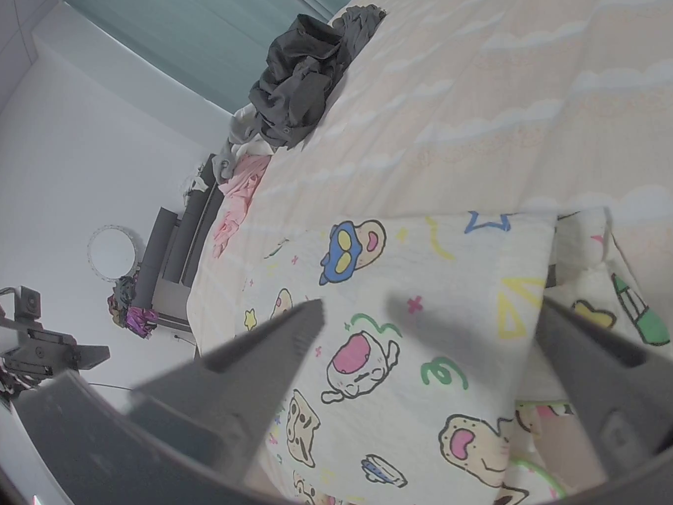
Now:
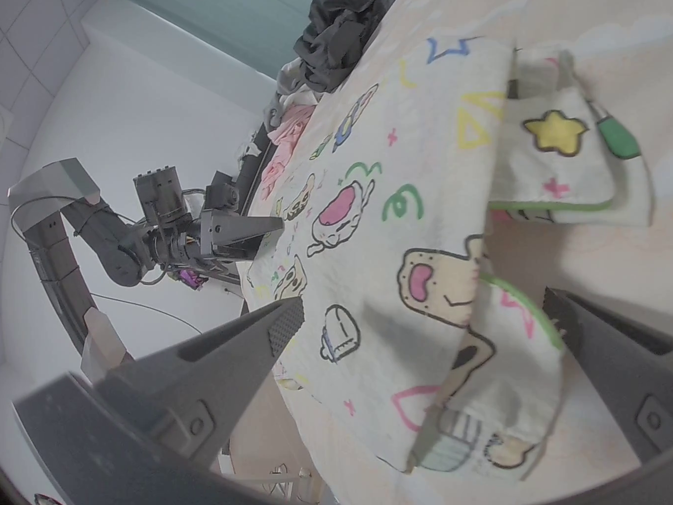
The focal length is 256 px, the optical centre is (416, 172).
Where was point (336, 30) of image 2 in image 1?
[298, 83]
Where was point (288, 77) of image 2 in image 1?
[241, 124]
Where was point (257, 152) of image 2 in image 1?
[204, 187]
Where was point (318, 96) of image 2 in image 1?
[274, 147]
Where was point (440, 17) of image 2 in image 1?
[430, 96]
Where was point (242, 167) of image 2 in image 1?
[188, 203]
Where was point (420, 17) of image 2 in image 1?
[401, 85]
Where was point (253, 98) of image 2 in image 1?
[200, 129]
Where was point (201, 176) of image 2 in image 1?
[144, 213]
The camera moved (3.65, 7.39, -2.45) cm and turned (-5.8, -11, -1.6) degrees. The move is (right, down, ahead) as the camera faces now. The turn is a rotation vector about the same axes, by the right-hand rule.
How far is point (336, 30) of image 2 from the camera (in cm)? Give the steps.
In image 1: (298, 83)
Lens distortion: too large to triangulate
Depth by eye ≈ 45.6 cm
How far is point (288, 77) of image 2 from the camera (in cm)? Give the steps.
In image 1: (241, 124)
Lens distortion: too large to triangulate
Depth by eye ≈ 64.3 cm
